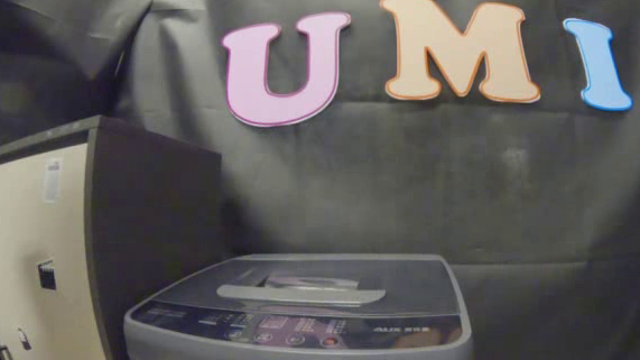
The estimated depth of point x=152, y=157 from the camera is 452 mm.
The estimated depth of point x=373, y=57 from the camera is 737 mm.
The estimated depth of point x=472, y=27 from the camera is 702 mm.
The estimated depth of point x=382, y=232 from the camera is 704 mm.
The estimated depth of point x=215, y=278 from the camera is 491 mm.
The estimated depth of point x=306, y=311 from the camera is 347 mm.
